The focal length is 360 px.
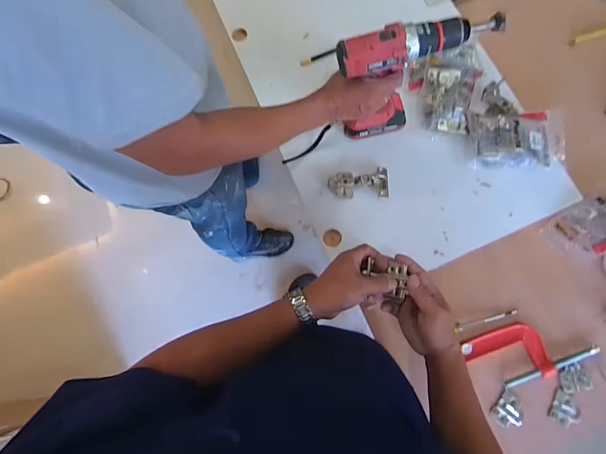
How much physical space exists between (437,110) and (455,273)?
1.020 feet

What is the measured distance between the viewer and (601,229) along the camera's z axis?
594mm

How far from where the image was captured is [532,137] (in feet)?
2.092

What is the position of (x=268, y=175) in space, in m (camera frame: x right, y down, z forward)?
(-0.133, -0.211, 1.493)

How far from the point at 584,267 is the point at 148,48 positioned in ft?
2.365

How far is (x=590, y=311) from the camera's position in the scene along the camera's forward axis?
603 mm

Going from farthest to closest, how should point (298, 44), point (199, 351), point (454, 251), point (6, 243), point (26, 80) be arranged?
point (6, 243), point (298, 44), point (454, 251), point (199, 351), point (26, 80)

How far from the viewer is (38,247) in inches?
78.14

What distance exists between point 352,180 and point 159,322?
1286 mm

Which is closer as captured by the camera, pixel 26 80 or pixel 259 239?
pixel 26 80

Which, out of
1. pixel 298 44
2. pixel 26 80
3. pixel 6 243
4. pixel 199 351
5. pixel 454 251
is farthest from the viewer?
pixel 6 243

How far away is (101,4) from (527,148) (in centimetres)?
66.3

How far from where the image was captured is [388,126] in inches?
26.65

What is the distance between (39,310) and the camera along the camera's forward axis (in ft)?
6.328

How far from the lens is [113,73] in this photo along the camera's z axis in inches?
12.04

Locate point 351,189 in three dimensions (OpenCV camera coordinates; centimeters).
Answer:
(9.3, -7.1, 67.1)

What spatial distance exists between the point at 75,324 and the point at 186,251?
86.6 cm

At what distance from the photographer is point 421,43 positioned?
50.6 cm

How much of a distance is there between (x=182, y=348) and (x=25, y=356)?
78.16 inches

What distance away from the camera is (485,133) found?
2.103ft

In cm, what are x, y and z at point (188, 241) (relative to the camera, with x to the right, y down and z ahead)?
(-47.3, 6.1, 155.7)

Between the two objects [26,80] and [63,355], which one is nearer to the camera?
[26,80]

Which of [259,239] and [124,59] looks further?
[259,239]
